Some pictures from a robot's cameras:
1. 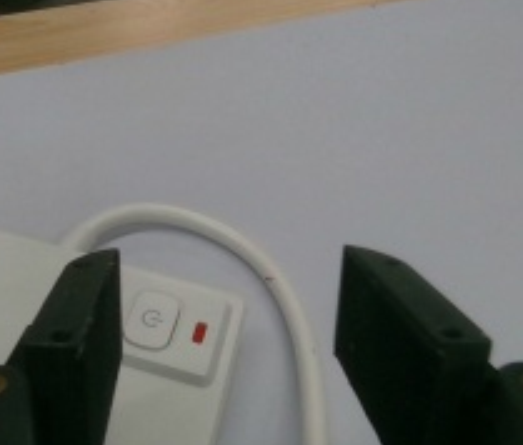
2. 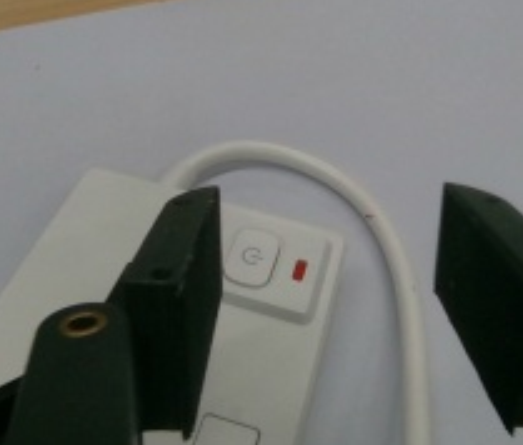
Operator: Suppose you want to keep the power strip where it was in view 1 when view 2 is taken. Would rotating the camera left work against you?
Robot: yes
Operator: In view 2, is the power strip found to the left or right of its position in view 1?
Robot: right
